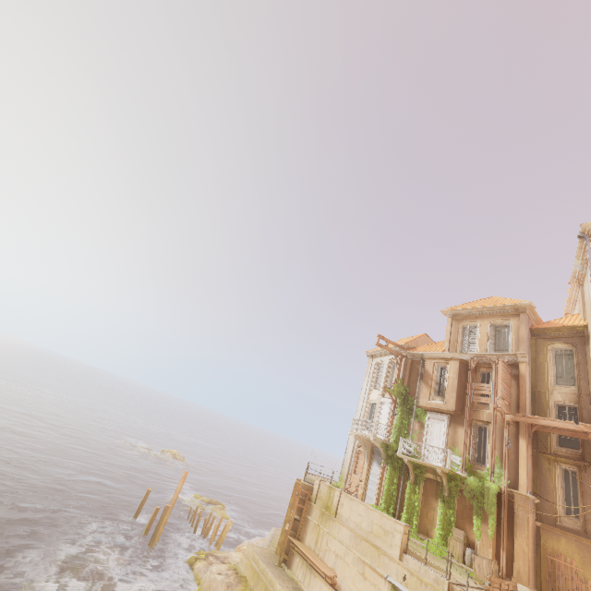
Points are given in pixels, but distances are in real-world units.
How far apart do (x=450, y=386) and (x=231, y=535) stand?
96.7ft

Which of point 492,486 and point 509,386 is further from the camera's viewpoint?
point 509,386

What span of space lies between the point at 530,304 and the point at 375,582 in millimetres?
19850

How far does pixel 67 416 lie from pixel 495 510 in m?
78.1

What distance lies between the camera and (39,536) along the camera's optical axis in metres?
20.7

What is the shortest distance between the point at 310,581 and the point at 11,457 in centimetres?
3475

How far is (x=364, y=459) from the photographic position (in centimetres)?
2506

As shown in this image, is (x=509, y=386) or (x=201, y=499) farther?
(x=201, y=499)

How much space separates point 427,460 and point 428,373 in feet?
20.6

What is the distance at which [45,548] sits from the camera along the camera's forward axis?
19672 millimetres

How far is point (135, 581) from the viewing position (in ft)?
64.4

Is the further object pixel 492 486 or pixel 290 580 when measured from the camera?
pixel 290 580

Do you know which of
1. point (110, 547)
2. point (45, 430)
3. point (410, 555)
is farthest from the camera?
point (45, 430)

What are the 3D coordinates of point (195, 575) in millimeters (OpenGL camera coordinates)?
(-7009, -19606, -20672)

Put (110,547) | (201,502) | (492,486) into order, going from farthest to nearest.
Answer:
(201,502) > (110,547) > (492,486)

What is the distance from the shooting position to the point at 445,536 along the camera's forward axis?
1800 centimetres

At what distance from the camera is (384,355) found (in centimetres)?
2947

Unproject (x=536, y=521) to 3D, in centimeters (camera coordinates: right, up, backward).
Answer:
(1366, -1277, -1672)

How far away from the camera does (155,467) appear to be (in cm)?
4894

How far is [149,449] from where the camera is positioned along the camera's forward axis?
2181 inches

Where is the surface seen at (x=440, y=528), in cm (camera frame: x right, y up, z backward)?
(903, -1447, -1834)

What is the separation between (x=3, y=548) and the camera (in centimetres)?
1834

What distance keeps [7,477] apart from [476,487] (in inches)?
1541
